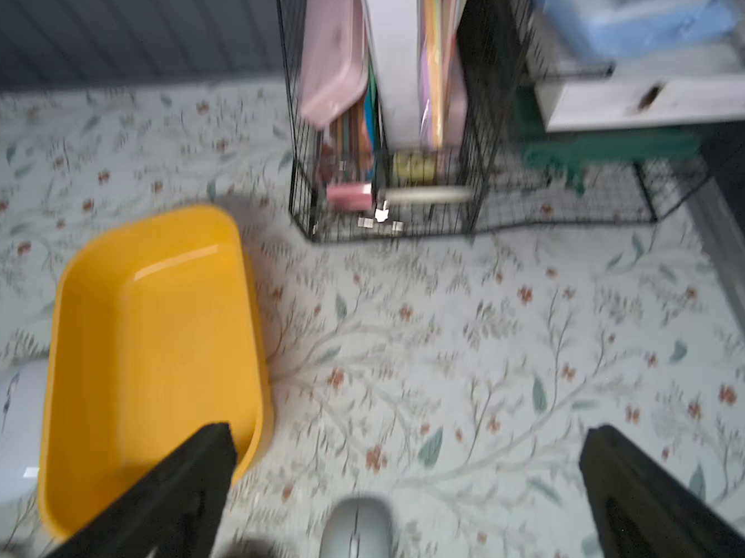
| the mustard-yellow plastic tub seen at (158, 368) side relative to gripper (left/right) | Left |
| claw alignment to the grey mouse | Left 5 centimeters, then down 26 centimeters |
| the mustard-yellow plastic tub forward separation from the gripper tips along the gripper's pointing direction | 21 centimeters |
| the grey mouse ahead of fingertips along the tool axis | 10 centimeters |
